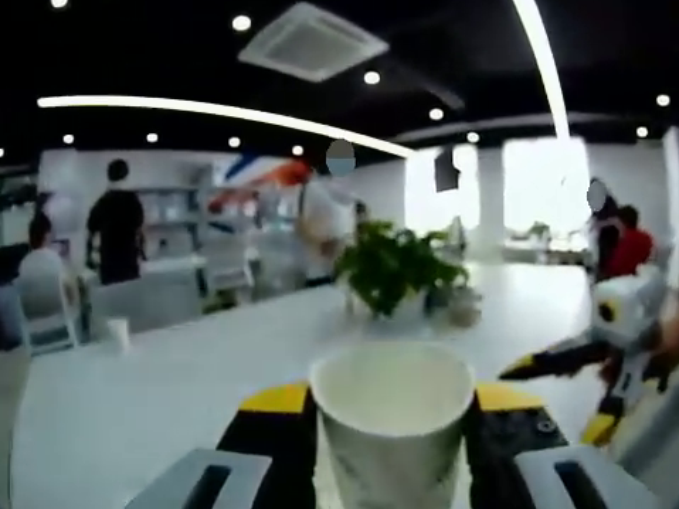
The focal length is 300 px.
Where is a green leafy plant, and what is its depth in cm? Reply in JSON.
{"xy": [390, 265], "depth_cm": 76.1}
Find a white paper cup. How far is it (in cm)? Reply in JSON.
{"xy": [406, 460], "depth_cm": 7.9}
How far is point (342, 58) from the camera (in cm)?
209.6
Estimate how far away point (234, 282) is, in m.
2.713
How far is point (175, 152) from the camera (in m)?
3.867
